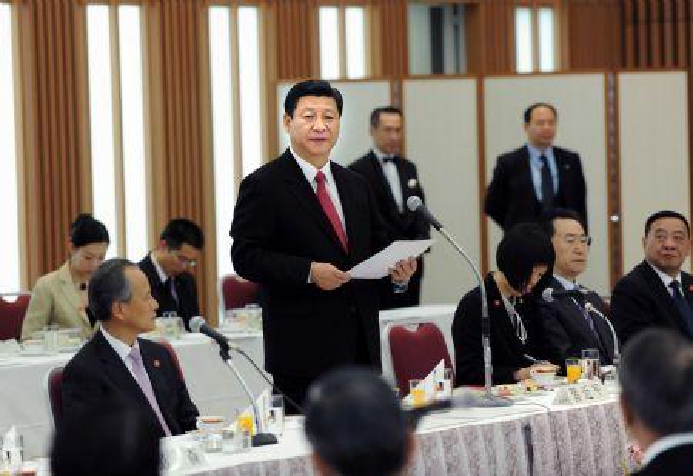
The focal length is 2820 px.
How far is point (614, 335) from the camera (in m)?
10.026
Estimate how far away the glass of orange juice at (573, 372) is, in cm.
917.3
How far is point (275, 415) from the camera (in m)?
7.789
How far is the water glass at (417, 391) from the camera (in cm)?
838.2
